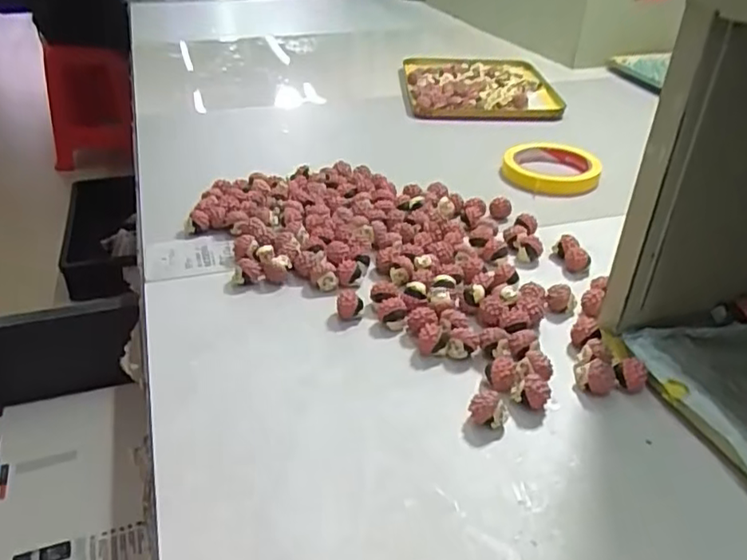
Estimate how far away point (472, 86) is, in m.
0.887
